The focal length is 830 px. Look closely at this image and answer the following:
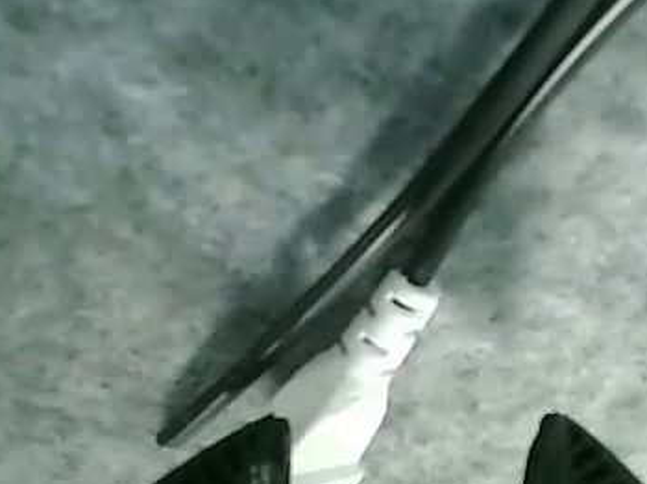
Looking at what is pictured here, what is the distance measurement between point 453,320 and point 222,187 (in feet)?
0.134

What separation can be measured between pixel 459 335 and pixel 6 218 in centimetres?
6.8

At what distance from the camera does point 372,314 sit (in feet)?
0.404

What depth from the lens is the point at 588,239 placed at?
11.7cm

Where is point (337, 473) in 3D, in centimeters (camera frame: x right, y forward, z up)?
(0.2, 13.5, -3.8)

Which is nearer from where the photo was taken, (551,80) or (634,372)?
(551,80)

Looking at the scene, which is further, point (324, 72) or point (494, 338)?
point (494, 338)

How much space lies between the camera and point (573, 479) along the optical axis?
0.342 feet

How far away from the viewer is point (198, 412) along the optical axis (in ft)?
0.448

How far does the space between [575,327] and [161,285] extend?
0.063 m

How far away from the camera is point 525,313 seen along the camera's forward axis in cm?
12.5

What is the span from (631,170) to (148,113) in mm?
64

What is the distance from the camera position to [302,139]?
109mm

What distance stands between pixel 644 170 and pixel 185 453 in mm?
88

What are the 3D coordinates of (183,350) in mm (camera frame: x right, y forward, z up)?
(-22, 131, -17)

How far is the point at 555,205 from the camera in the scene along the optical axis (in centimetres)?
11.4

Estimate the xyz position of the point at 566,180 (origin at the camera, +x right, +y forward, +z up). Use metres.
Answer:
(0.033, 0.112, 0.008)

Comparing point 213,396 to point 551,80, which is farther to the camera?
point 213,396

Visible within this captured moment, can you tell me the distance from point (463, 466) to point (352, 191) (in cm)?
6.0

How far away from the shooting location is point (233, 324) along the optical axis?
0.128 metres

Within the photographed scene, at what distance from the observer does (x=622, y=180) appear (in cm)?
11.2
